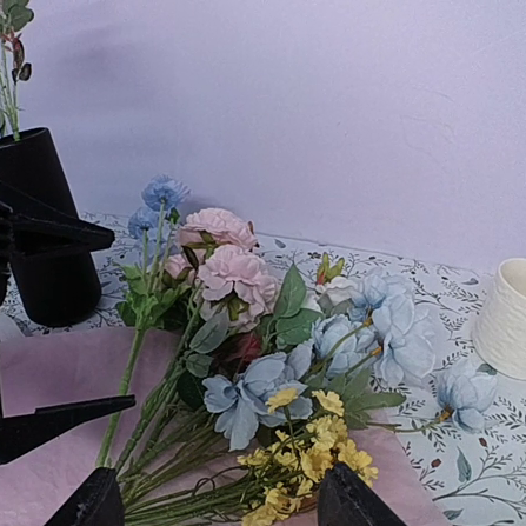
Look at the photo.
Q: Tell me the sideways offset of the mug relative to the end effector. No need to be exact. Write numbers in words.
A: Eleven inches right
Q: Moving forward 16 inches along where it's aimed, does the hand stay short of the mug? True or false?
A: False
